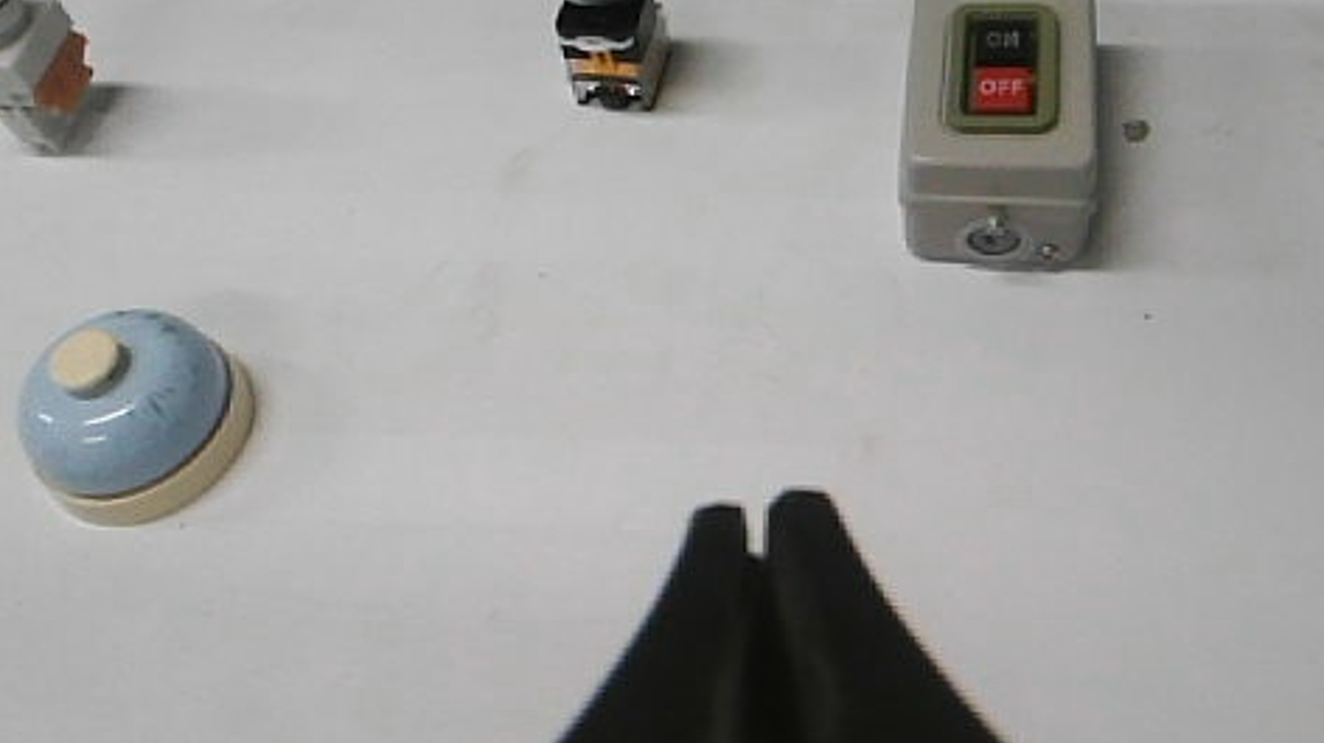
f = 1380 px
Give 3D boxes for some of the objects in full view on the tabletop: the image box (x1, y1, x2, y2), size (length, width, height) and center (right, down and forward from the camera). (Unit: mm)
blue round push button: [20, 308, 252, 524], [58, 47, 42], [-152, 13, 421] mm

